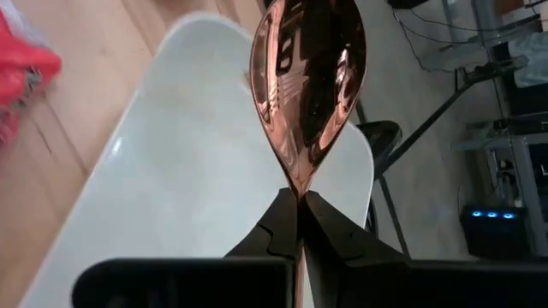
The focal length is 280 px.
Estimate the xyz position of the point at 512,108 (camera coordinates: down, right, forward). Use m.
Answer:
(-0.613, 3.127, 3.616)

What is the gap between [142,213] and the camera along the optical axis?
16.2 cm

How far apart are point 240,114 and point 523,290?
16.8cm

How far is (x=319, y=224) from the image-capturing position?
7.6cm

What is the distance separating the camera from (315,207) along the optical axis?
0.087 m

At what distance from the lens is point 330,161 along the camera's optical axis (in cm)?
16.9

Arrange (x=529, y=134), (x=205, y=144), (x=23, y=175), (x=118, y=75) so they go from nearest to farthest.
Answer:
(x=23, y=175) → (x=118, y=75) → (x=205, y=144) → (x=529, y=134)

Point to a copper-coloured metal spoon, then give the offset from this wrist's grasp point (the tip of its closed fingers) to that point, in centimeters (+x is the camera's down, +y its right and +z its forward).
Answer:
(305, 86), offset (-4.1, 0.0, -1.6)

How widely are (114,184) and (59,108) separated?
4.8cm

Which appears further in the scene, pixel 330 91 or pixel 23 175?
pixel 23 175

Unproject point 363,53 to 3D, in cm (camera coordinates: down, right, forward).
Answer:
(-3.5, 3.1, 9.5)

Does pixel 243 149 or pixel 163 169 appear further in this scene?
pixel 243 149

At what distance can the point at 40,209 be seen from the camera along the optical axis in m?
0.134

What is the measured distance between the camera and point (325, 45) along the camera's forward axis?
0.302 ft

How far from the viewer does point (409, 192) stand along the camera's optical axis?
220.3cm

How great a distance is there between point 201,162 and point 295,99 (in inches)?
4.47

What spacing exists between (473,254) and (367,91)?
7.626 ft

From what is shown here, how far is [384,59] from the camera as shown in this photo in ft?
6.965
